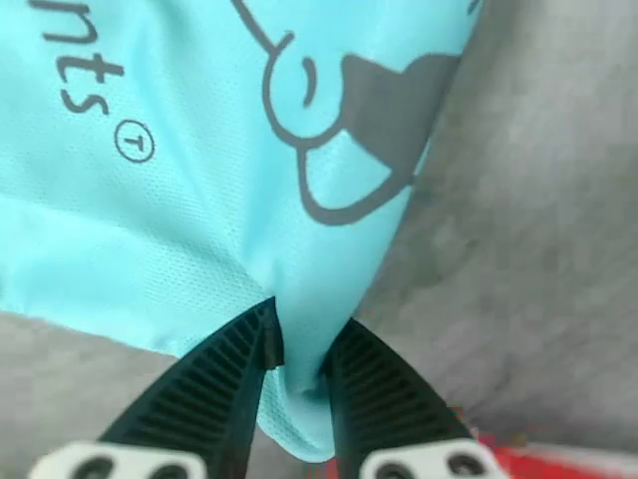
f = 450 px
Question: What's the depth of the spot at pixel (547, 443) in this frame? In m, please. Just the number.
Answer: 0.202

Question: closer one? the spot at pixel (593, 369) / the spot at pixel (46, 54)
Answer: spot at pixel (46, 54)

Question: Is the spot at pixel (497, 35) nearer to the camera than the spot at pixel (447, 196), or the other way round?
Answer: spot at pixel (497, 35)

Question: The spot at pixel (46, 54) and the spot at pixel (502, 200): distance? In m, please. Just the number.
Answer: 0.145

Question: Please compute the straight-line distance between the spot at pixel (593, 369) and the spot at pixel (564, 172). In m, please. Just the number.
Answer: 0.088

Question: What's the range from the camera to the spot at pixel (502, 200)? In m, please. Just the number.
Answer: 0.151

